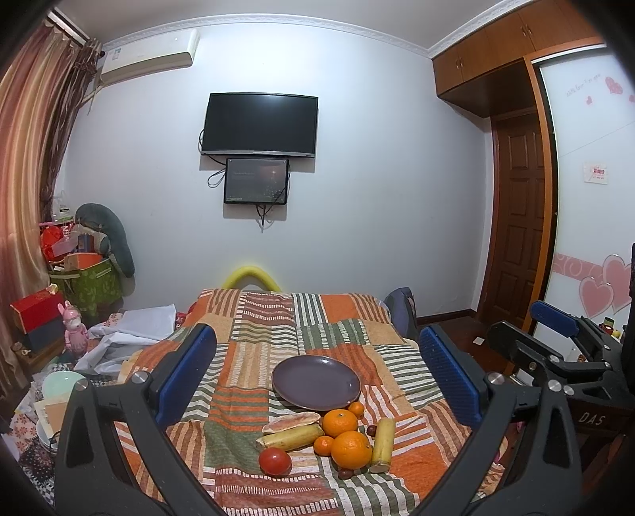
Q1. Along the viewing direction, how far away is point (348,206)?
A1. 164 centimeters or so.

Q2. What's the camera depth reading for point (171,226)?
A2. Its depth is about 140 centimeters.

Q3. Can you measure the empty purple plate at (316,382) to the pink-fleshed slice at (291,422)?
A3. It's about 15 centimeters.

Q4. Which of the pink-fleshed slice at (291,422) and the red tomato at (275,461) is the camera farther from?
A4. Looks like the pink-fleshed slice.

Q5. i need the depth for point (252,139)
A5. 135 centimeters.

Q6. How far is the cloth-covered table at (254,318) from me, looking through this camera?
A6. About 74 centimeters from the camera.

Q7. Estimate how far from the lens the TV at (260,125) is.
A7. The camera is 134 centimeters from the TV at (260,125).

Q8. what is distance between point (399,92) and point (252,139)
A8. I'd say 121 centimeters.

